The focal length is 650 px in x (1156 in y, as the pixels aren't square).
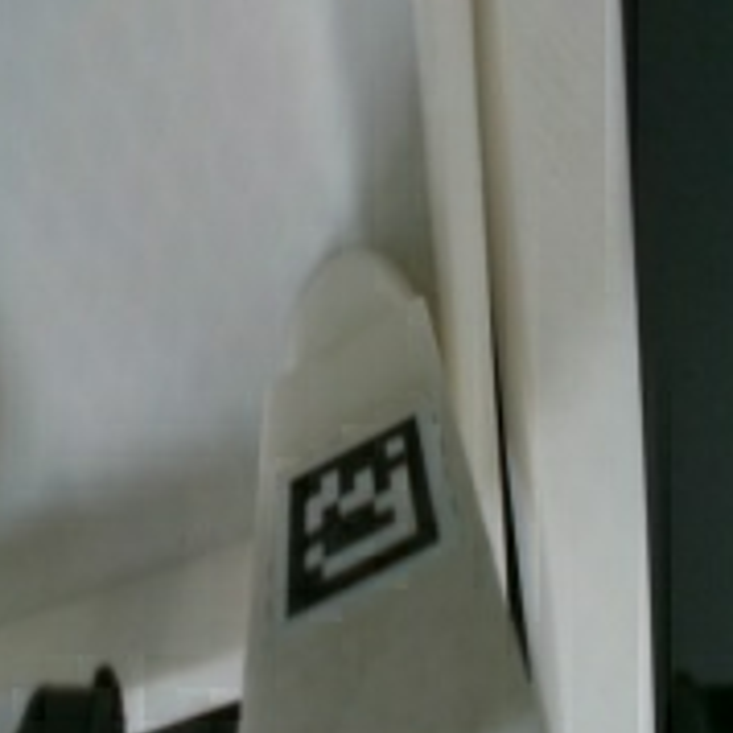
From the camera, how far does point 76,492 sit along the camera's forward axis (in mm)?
153

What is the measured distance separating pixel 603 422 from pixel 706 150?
0.164 feet

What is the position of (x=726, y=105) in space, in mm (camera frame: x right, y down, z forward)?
(80, -33, 149)

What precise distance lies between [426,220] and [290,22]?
0.125 ft

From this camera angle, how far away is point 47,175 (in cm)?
13.6

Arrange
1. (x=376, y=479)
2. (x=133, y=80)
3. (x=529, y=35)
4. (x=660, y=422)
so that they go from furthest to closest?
(x=660, y=422), (x=133, y=80), (x=529, y=35), (x=376, y=479)

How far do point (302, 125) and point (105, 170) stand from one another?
0.139 feet

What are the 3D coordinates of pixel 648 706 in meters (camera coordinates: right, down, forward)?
(0.063, 0.043, 0.147)

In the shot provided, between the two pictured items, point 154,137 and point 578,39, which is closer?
point 578,39

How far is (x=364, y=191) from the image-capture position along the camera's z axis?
14.4 centimetres

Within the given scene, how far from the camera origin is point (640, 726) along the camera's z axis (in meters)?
0.147

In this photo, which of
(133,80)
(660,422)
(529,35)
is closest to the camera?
(529,35)

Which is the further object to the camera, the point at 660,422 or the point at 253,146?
the point at 660,422

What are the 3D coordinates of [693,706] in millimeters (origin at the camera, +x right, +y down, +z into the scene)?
(40, 24, 81)

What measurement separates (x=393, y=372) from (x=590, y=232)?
0.142ft

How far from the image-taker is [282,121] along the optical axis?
0.139 m

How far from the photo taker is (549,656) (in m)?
0.144

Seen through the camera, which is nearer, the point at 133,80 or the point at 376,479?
the point at 376,479

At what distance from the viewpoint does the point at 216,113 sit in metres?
0.137

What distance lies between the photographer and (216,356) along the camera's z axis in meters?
0.149

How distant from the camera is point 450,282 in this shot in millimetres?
127

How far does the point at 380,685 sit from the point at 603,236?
76 mm
